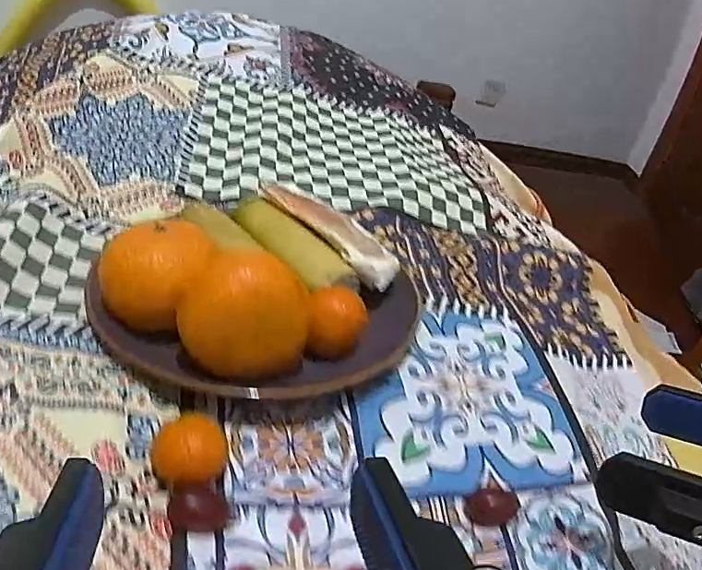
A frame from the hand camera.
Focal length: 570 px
- depth of the loose small orange seen at (187, 446): 21.7cm
- point (645, 268) to the pale peeled wedge seen at (336, 234) straight line: 178.8cm
- the dark red fruit seen at (198, 506) depth value: 21.0cm
- the dark round plate seen at (374, 350) z-depth: 29.7cm
- the pale peeled wedge seen at (336, 234) depth value: 34.1cm
